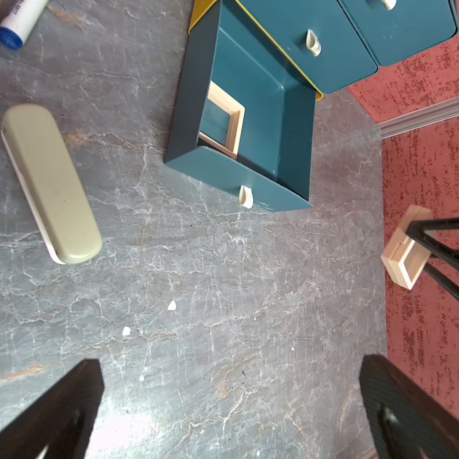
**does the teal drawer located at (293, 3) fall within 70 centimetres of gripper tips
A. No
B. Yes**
B

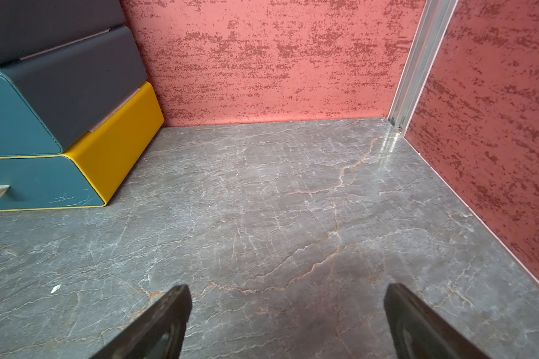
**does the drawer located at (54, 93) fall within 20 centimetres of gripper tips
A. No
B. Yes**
A

